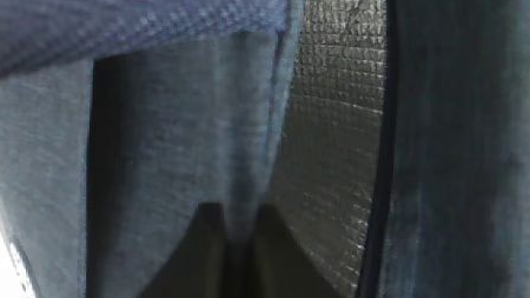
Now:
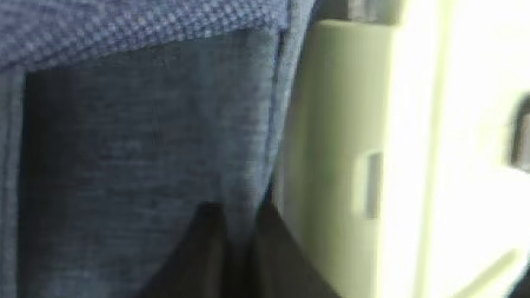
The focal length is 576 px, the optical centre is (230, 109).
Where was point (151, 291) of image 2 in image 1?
on the gripper
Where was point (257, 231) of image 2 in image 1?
on the gripper
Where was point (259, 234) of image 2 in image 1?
on the gripper
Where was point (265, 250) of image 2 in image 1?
on the gripper
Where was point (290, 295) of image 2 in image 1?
on the gripper
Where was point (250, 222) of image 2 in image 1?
on the gripper
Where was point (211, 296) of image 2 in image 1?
on the gripper
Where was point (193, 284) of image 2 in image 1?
on the gripper
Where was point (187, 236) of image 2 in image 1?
on the gripper
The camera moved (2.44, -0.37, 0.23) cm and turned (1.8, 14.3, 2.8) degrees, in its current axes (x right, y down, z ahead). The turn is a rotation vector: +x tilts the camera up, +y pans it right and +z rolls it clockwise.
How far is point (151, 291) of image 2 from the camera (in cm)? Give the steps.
Same point in image 1: it moves with the camera, so can't triangulate
Depth by eye ≈ 8.2 cm
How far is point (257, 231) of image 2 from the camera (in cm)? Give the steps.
Same point in image 1: it moves with the camera, so can't triangulate
Depth by eye ≈ 10.4 cm
